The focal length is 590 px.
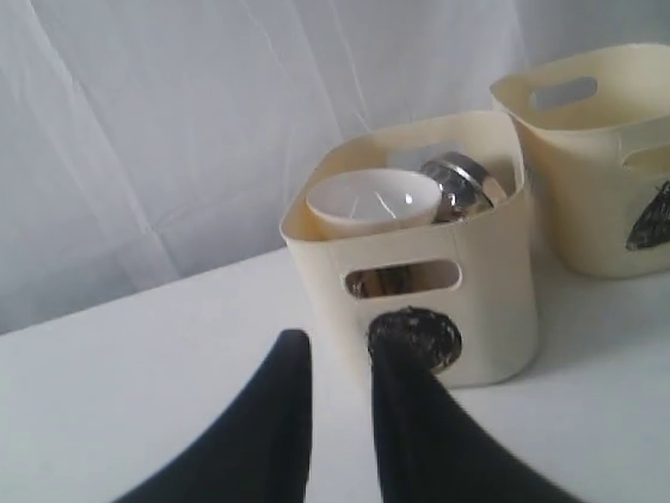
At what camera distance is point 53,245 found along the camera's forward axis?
792 mm

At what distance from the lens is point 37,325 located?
0.77m

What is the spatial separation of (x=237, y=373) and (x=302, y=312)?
98 millimetres

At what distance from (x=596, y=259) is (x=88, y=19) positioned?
1.963ft

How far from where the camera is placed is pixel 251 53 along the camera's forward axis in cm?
70.3

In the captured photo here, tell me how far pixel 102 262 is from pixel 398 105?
17.81 inches

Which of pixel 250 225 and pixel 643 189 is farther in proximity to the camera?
pixel 250 225

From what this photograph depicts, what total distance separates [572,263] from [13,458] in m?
0.51

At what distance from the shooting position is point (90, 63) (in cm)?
69.0

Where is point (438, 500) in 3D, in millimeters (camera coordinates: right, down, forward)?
(11, 26, 65)

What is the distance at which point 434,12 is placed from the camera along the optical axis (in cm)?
70.1

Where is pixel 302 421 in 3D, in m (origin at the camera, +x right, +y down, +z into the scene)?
(-0.005, 0.028, 0.101)

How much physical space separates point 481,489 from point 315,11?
0.69 m

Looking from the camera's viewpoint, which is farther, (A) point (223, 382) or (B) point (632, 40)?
(B) point (632, 40)

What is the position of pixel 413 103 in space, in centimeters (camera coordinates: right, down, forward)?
(10.2, -19.2, 75.4)

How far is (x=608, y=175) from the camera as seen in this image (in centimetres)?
45.0

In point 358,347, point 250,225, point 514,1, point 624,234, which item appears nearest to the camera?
point 358,347

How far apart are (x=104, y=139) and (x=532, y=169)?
0.51 metres

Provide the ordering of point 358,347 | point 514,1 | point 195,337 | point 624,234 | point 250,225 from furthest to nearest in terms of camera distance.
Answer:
1. point 250,225
2. point 514,1
3. point 195,337
4. point 624,234
5. point 358,347

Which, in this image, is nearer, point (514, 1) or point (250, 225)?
point (514, 1)

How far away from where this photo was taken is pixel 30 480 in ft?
1.57

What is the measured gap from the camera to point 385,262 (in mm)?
385

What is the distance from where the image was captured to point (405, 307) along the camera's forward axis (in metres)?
0.41
